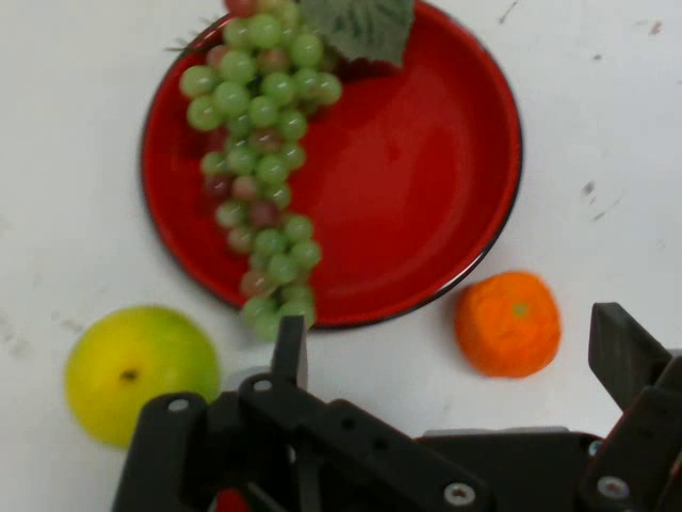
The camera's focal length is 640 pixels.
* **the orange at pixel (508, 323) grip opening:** 57 millimetres
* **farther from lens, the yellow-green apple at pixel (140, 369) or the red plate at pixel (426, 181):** The red plate
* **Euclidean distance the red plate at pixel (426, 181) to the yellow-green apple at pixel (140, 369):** 209 millimetres
